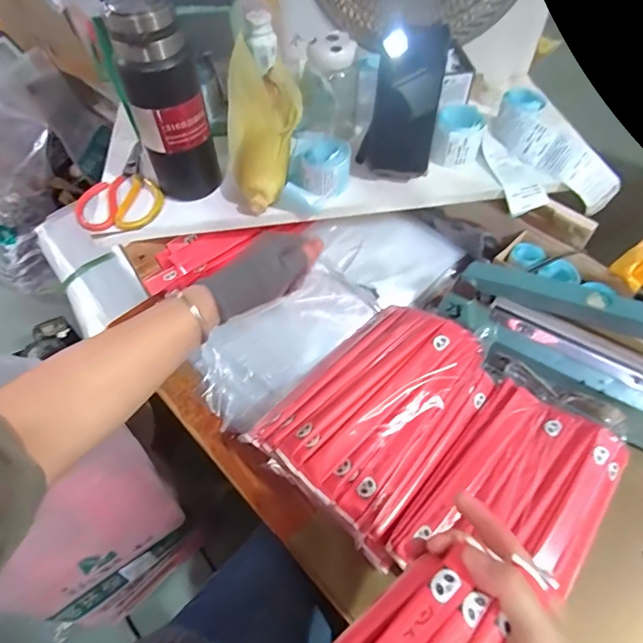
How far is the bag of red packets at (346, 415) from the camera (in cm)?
47.0
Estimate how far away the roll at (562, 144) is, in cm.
60.8
